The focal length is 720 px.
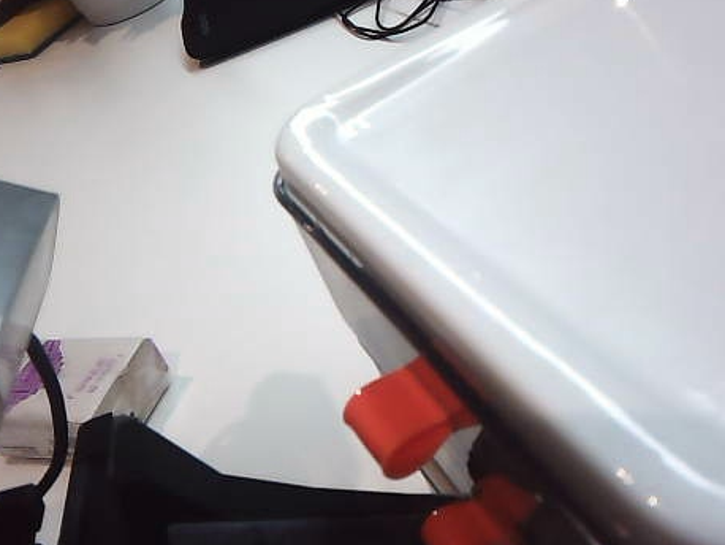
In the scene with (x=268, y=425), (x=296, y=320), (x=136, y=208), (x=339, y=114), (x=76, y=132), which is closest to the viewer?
(x=339, y=114)

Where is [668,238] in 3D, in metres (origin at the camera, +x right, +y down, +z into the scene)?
(0.041, -0.005, 0.098)

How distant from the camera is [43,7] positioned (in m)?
0.863

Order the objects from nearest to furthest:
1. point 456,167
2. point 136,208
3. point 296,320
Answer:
point 456,167
point 296,320
point 136,208

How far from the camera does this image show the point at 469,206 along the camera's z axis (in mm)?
116

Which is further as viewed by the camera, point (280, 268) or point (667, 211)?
point (280, 268)

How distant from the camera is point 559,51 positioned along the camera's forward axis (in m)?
0.149

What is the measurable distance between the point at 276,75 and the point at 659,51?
471 mm

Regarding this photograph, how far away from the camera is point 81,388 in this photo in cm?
30.9

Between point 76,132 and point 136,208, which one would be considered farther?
point 76,132

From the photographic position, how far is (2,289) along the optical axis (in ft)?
0.357

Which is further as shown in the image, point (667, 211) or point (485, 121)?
point (485, 121)

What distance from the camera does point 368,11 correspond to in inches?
23.92

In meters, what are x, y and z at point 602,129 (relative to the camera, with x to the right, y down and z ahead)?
(0.040, -0.024, 0.123)

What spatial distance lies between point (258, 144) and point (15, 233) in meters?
0.387

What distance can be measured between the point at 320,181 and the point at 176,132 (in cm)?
45.1

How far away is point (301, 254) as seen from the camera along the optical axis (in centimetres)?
39.1

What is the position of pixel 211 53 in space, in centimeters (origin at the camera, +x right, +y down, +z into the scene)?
(-13.2, -19.2, 62.8)

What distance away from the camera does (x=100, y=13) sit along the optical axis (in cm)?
81.6

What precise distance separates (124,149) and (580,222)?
0.515 metres

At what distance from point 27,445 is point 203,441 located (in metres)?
0.082

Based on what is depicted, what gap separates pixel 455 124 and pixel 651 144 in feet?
0.119

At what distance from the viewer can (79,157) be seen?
578mm
